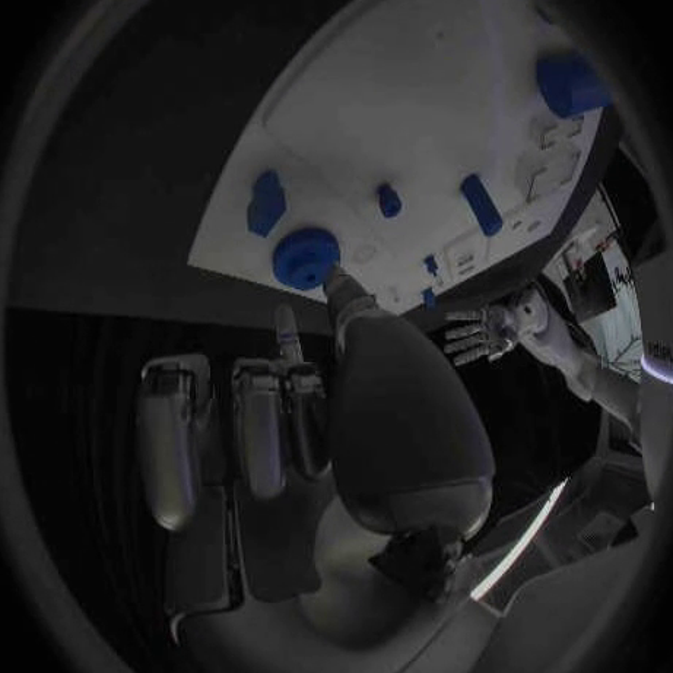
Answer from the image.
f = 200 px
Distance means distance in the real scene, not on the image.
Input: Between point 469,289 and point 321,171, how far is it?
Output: 0.459 m.
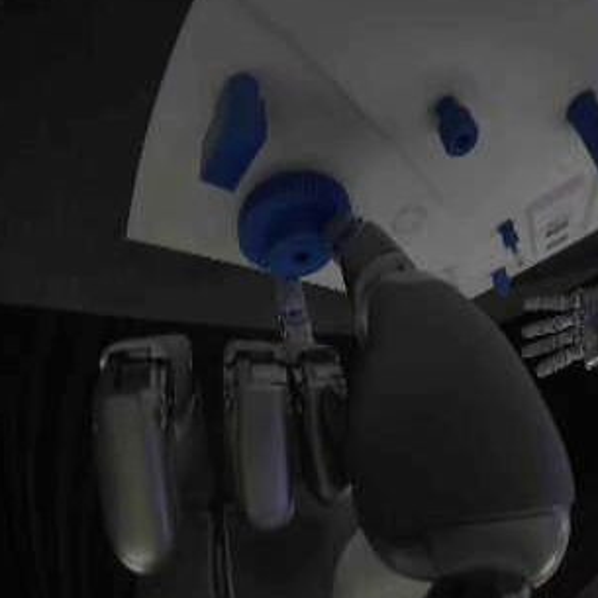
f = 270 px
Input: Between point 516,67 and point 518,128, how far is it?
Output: 0.030 m.
